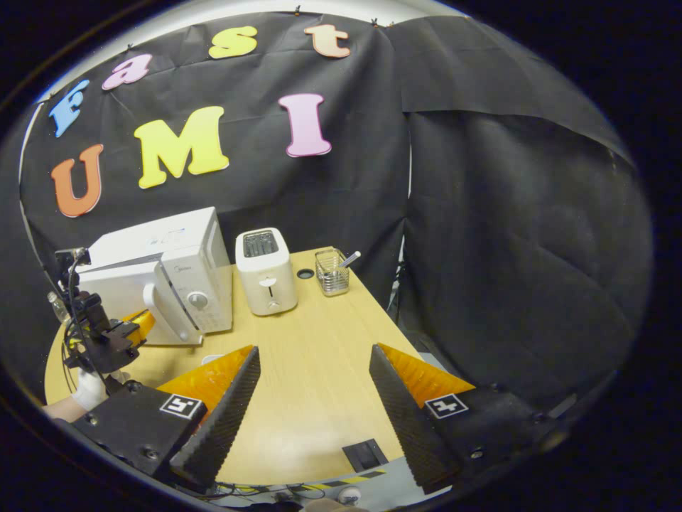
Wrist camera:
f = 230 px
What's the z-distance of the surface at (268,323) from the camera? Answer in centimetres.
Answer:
It's about 49.8 cm away.
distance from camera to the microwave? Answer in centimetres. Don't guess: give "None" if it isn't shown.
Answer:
Looks like 31.3 cm.
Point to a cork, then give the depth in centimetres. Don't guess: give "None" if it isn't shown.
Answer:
None
